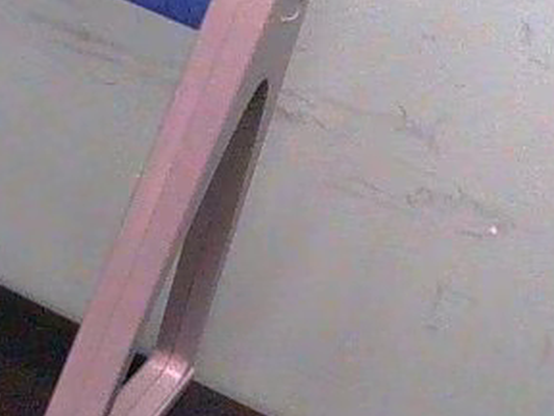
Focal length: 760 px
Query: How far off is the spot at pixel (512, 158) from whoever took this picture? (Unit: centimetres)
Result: Approximately 38.2 centimetres.
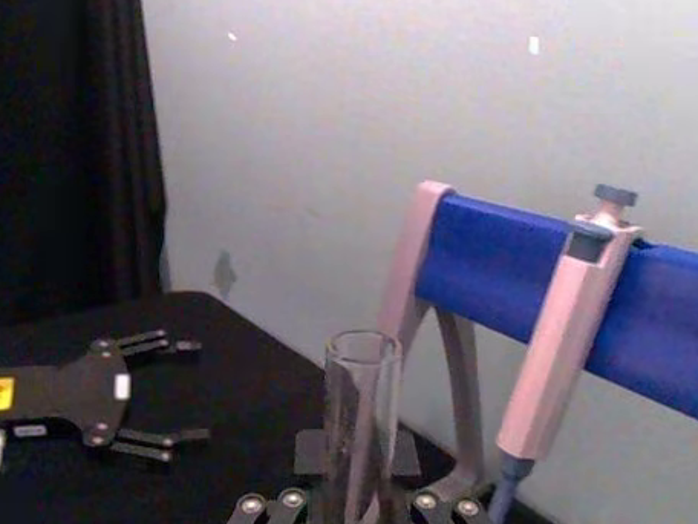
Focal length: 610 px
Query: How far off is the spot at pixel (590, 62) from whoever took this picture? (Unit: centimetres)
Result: Approximately 39.8 centimetres.
